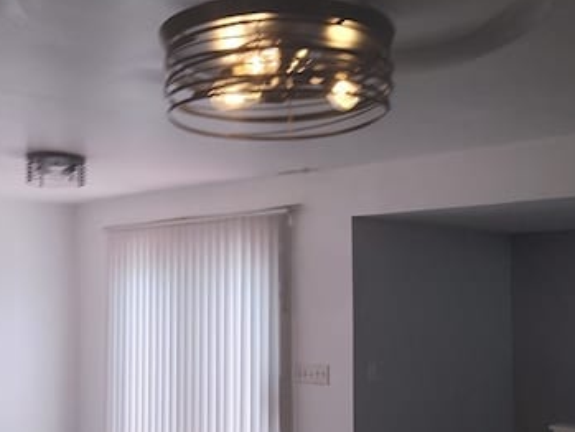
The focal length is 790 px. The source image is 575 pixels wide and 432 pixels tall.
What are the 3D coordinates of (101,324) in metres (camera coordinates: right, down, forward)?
(-1.50, 0.87, 6.28)

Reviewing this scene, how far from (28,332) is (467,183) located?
12.3 feet

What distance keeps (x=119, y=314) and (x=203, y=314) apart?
959 mm

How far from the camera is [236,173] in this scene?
4988mm

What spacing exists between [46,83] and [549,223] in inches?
142

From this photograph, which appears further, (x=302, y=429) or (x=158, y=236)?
(x=158, y=236)

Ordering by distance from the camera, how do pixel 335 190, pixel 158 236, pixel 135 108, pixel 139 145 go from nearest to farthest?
pixel 135 108
pixel 139 145
pixel 335 190
pixel 158 236

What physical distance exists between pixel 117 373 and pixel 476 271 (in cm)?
284

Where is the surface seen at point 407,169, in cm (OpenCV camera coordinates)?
(67, -26, 454)

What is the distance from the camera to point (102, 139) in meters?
3.86

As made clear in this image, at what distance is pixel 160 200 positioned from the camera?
581cm

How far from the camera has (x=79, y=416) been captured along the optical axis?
642cm

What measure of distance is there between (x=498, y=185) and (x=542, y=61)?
153 cm

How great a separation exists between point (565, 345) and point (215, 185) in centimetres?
290

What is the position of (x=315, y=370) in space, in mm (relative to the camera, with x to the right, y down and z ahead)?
(172, 950, 4855)

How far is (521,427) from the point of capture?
6187mm

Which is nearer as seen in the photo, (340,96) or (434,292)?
(340,96)

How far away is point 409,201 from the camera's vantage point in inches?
178

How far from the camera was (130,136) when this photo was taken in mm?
3789

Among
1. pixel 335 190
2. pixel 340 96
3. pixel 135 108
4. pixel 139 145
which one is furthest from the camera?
pixel 335 190

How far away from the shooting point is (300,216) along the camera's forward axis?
5.00 meters

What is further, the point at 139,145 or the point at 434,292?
the point at 434,292

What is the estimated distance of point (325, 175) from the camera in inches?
193
